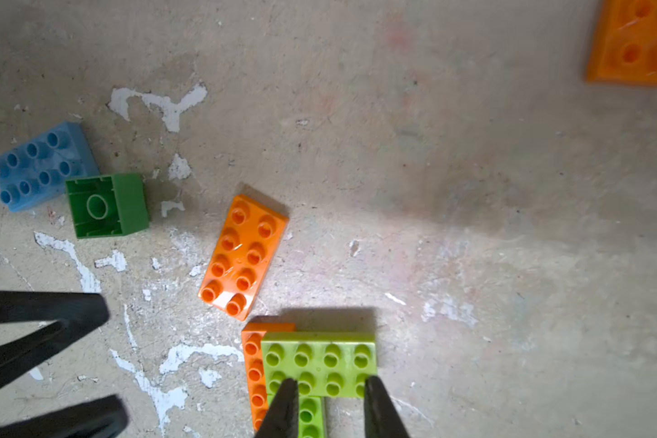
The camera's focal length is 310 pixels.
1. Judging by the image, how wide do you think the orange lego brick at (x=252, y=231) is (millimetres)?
32 mm.
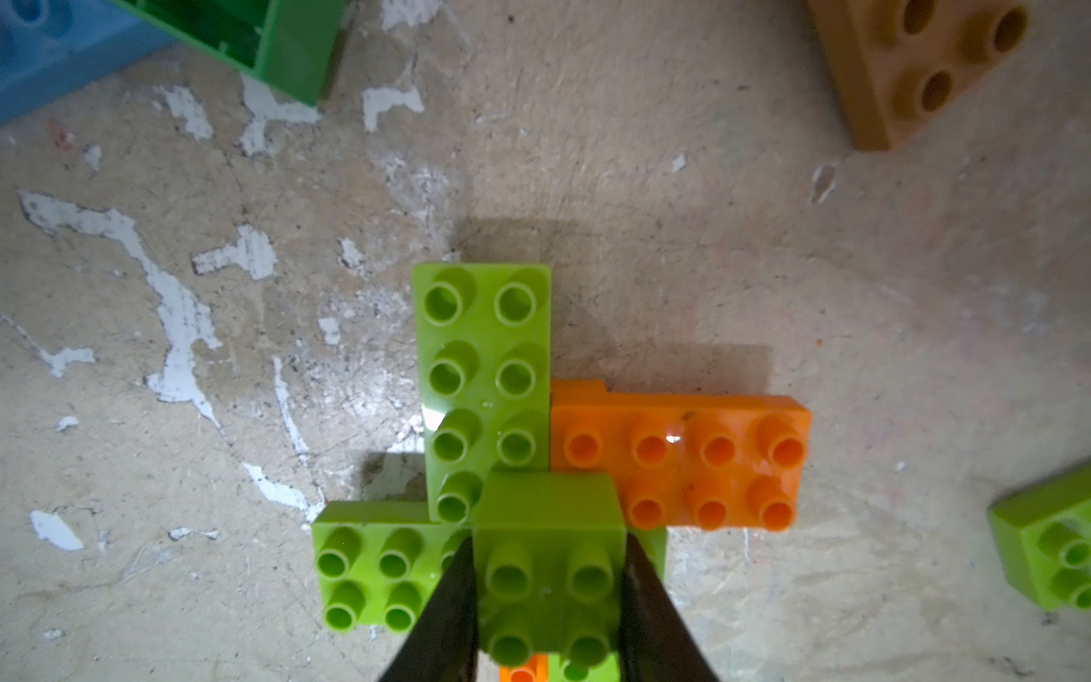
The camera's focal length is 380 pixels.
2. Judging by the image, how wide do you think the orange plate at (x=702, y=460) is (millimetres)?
31 mm.
